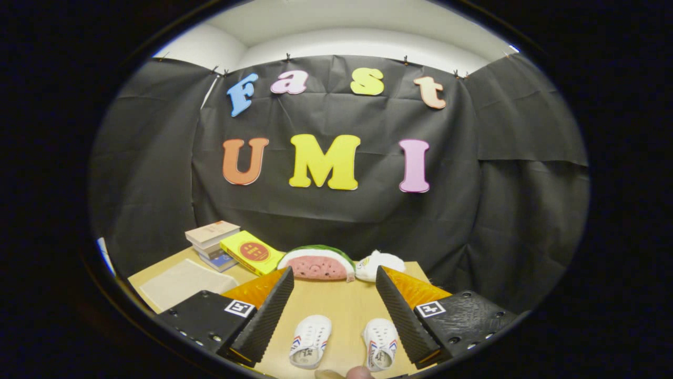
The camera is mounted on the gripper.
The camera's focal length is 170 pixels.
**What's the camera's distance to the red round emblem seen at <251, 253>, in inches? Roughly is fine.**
23 in

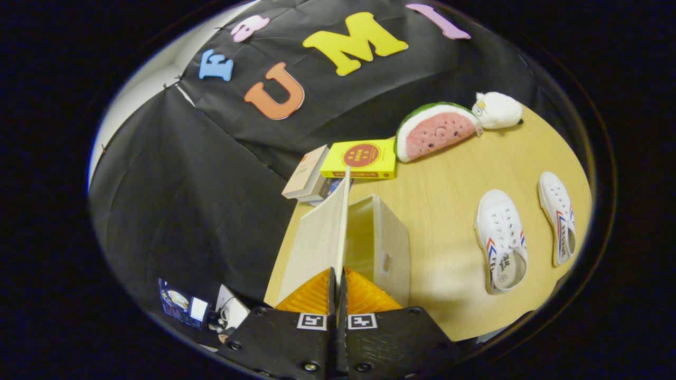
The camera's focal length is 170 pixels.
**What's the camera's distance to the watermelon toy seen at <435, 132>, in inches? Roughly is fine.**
16 in

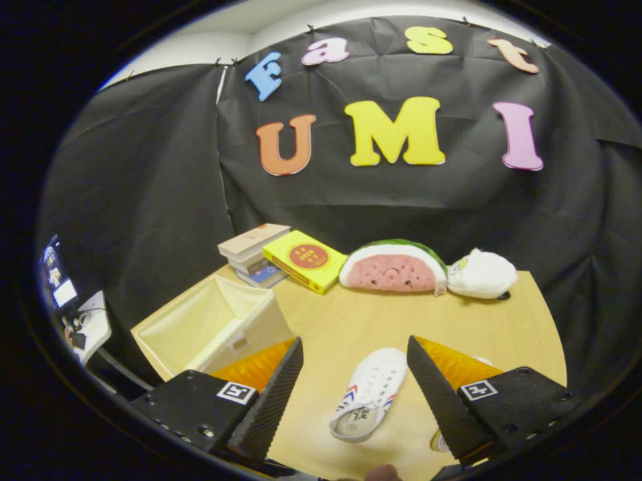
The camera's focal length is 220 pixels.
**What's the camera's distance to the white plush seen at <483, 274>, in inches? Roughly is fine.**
16 in

